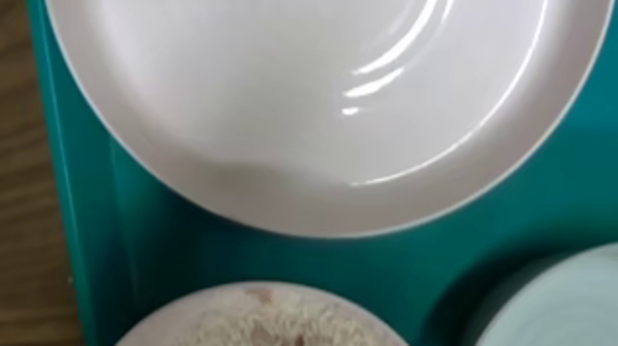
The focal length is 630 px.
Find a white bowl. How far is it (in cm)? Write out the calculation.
Location: (333, 39)
Edge pixels: (67, 61), (593, 61)
Size in the image = 593 - 67 = 526 px
True size ≈ 17.6 cm
Distance from the camera = focal length * true size / size in the image = 630 * 17.6 / 526 = 21.1 cm
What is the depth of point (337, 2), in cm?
22.3
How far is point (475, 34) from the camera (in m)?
0.226
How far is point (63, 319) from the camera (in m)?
0.240
